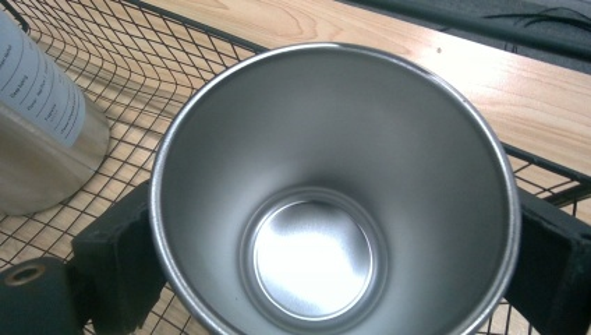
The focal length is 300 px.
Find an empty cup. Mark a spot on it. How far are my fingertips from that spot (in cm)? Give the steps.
Where the fingertips would meet: at (318, 184), depth ≈ 11.2 cm
Empty cup: at (328, 173), depth ≈ 11.0 cm
Ahead = object depth - fingertip depth = 11.0 - 11.2 = -0.2 cm
Right of the fingertips ≈ 0.3 cm
Down from the fingertips ≈ -0.4 cm
Straight-line distance = sqrt(ahead^2 + right^2 + down^2) = sqrt((-0.2)^2 + 0.3^2 + (-0.4)^2) = 0.5 cm
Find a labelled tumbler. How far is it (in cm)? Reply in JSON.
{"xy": [42, 140], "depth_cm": 15.2}
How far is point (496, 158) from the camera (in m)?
0.070
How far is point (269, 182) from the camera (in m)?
0.108
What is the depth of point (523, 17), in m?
1.157
